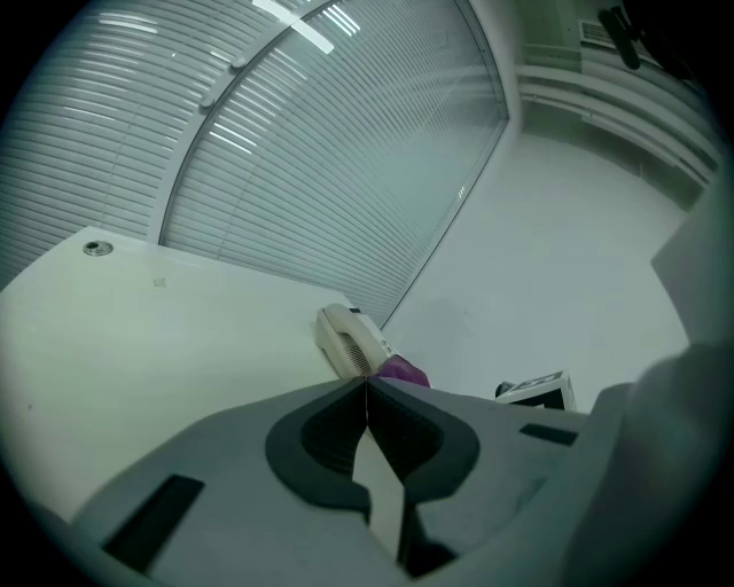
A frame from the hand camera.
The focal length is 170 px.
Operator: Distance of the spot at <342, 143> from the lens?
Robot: From the viewpoint of this photo, the spot at <342, 143> is 42.1 cm away.
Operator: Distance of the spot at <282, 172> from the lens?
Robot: From the viewpoint of this photo, the spot at <282, 172> is 38.4 cm away.
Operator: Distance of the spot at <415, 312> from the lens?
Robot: From the viewpoint of this photo, the spot at <415, 312> is 102.7 cm away.
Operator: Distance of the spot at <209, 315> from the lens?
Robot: From the viewpoint of this photo, the spot at <209, 315> is 23.4 cm away.
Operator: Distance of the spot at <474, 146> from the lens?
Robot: From the viewpoint of this photo, the spot at <474, 146> is 72.3 cm away.
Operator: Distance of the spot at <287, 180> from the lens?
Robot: From the viewpoint of this photo, the spot at <287, 180> is 40.3 cm away.
